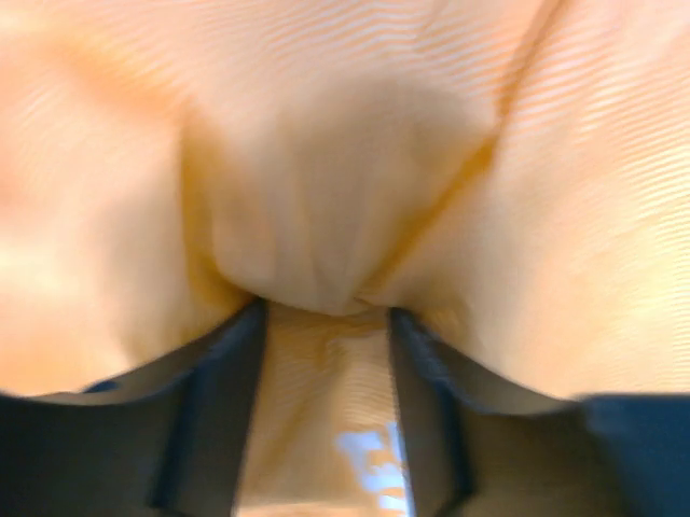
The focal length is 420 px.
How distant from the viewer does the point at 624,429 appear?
0.032 m

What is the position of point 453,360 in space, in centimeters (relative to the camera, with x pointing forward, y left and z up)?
(9.3, -2.4, -2.2)

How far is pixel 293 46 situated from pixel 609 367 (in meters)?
0.134

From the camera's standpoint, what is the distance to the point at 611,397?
0.033 meters

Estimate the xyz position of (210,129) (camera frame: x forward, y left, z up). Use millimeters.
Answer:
(103, 32, 32)

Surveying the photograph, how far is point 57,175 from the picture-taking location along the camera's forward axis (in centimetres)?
10.6

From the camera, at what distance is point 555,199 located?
0.113m

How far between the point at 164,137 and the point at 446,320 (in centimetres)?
9.2

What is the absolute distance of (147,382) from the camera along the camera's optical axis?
0.077 m

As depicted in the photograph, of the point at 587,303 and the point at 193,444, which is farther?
the point at 587,303

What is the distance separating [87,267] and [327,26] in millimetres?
87

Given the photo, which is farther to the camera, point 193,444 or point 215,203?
point 215,203

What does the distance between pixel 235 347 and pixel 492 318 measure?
0.239 feet

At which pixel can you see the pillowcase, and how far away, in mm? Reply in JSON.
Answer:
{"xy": [313, 248], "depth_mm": 116}

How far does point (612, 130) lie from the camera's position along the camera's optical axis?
0.105 m

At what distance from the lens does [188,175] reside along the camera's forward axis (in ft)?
0.355

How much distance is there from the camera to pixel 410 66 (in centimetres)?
9.7
